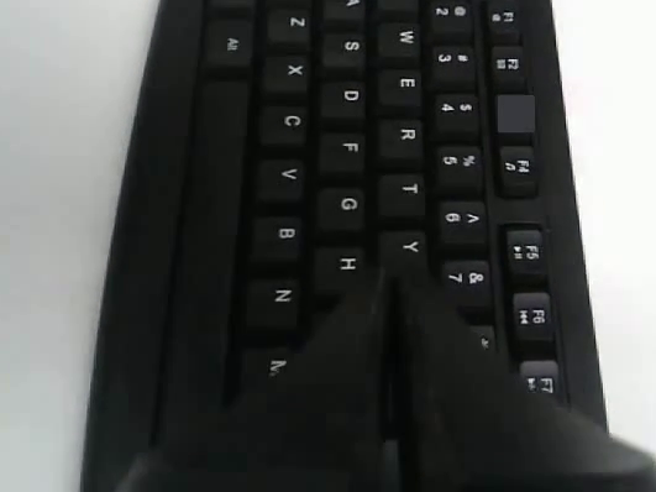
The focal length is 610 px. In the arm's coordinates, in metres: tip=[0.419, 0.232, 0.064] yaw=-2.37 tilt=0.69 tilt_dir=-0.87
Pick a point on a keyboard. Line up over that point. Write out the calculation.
Keyboard: at (351, 105)
Where the gripper would land: (373, 352)
Offset right in the image ≈ -0.009 m
Offset up in the image ≈ 0.077 m
Image right, in the arm's axes = (cos(yaw), sin(yaw)) = (cos(-2.37), sin(-2.37)) = (-0.717, -0.697)
Image up, in the arm's axes = (-sin(yaw), cos(yaw)) = (0.697, -0.717)
Move = offset right · image right + offset up · image up = -0.009 · (-0.717, -0.697) + 0.077 · (0.697, -0.717) = (0.060, -0.049) m
New position = tip + move = (0.419, 0.232) + (0.060, -0.049) = (0.479, 0.183) m
Distance to move = √(0.060² + (-0.049)²) = 0.077 m
Lined up already (within 0.02 m)? 0.077 ≥ 0.02, so no
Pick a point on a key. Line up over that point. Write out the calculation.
Key: at (277, 239)
Where the gripper would land: (373, 352)
Offset right in the image ≈ -0.029 m
Offset up in the image ≈ 0.031 m
Image right, in the arm's axes = (cos(yaw), sin(yaw)) = (cos(-2.37), sin(-2.37)) = (-0.717, -0.697)
Image up, in the arm's axes = (-sin(yaw), cos(yaw)) = (0.697, -0.717)
Move = offset right · image right + offset up · image up = -0.029 · (-0.717, -0.697) + 0.031 · (0.697, -0.717) = (0.042, -0.002) m
New position = tip + move = (0.419, 0.232) + (0.042, -0.002) = (0.461, 0.230) m
Distance to move = √(0.042² + (-0.002)²) = 0.042 m
Lined up already (within 0.02 m)? 0.042 ≥ 0.02, so no
